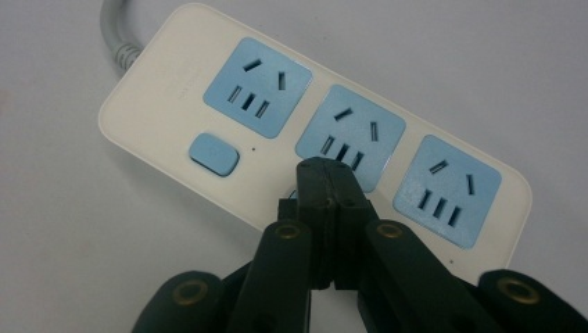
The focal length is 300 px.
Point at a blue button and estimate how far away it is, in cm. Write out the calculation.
Location: (212, 153)
Opposite edges: (193, 142), (235, 166)
Size in pixels = √((235 − 193)² + (166 − 142)²) = 48 px
True size ≈ 1.9 cm
Distance from the camera = focal length × true size ÷ size in pixels = 300 × 1.9 ÷ 48 = 11.9 cm
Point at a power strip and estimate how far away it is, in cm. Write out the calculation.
Location: (225, 107)
Opposite edges: (135, 65), (508, 262)
Size in pixels = √((508 − 135)² + (262 − 65)²) = 422 px
True size ≈ 16.3 cm
Distance from the camera = focal length × true size ÷ size in pixels = 300 × 16.3 ÷ 422 = 11.6 cm
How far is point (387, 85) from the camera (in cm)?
15.4
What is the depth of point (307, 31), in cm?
16.0
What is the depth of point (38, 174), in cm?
14.1
